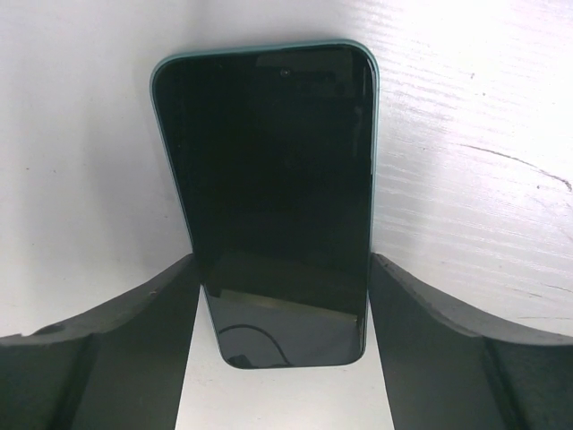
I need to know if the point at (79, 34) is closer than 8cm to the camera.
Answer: Nope
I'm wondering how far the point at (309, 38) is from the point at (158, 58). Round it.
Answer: About 5cm
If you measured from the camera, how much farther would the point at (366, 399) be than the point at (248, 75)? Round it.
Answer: About 10cm
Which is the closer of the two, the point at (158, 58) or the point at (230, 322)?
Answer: The point at (158, 58)
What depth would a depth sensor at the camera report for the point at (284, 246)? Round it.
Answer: About 14cm
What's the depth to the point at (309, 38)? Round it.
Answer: About 11cm
